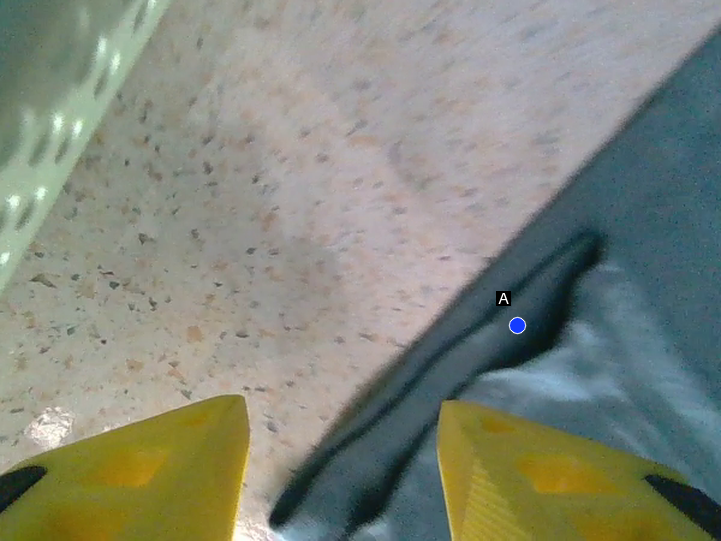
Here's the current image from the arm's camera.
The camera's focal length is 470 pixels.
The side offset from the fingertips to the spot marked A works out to 5.7 cm to the right.
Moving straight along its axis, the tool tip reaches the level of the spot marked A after 5.9 cm.
